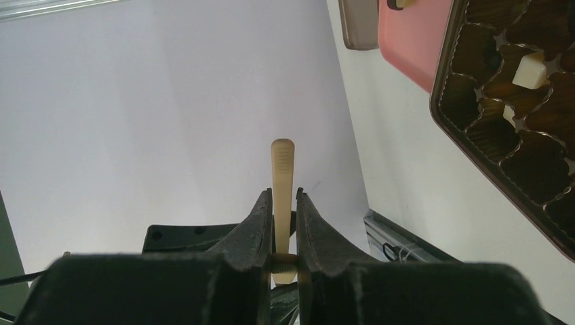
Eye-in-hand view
Estimate the distance from the camera to the surface at column 203, row 214. I need it in millimeters. Leave out the unit.
789
The surface at column 543, row 126 vs the surface at column 78, row 19, which is nearer the lens?
surface at column 543, row 126
Which is closer to the camera if you compare the surface at column 143, row 233 and the surface at column 512, row 81?
surface at column 512, row 81
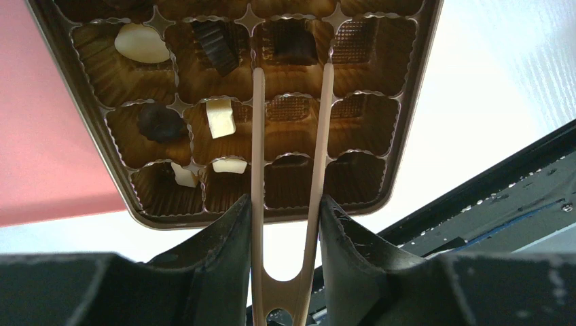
Estimate the distance from the camera to the surface at column 20, row 24. I need it in millimeters. Leave out the unit.
172
The surface at column 382, row 195 vs the surface at column 424, row 307, which is nearer the lens?
surface at column 424, row 307
Which is closer to the camera if you compare the surface at column 531, row 102 and the surface at column 303, row 35?
surface at column 303, row 35
